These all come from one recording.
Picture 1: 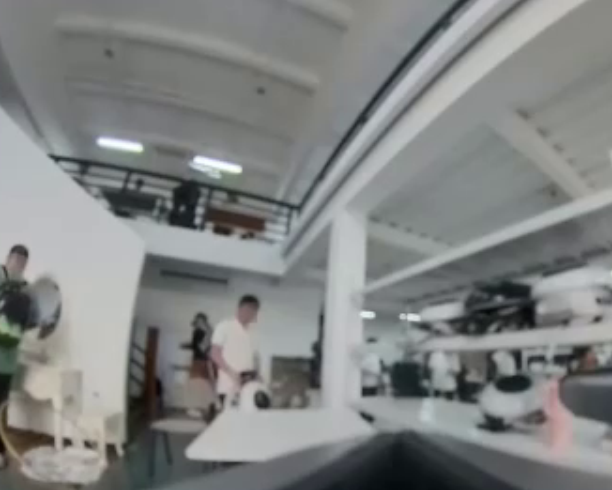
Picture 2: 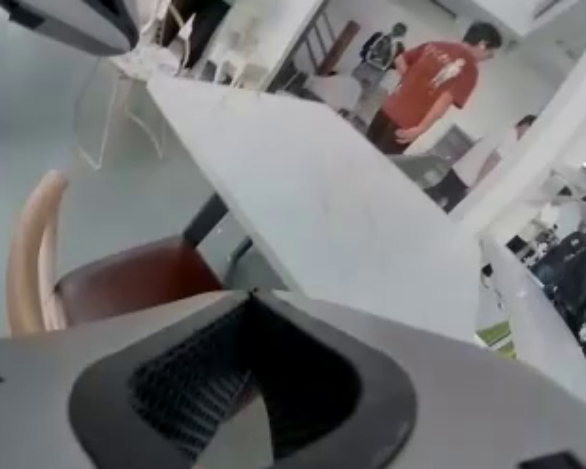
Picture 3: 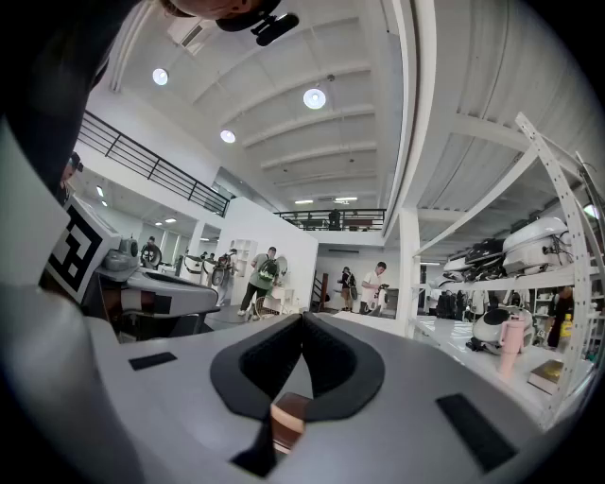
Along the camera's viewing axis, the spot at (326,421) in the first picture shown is 1.17 m out.
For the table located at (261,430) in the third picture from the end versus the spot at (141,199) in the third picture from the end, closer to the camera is the table located at (261,430) in the third picture from the end.
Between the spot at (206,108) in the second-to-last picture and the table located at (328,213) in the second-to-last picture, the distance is 0.29 m.
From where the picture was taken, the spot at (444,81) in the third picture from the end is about 1.42 m away.
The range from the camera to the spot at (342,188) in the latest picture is 7.05 m.
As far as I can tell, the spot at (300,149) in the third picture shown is 5.33 m from the camera.
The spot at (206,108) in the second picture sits 0.46 m from the camera.
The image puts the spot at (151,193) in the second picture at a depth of 1.20 m.
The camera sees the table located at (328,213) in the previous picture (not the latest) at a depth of 0.46 m.
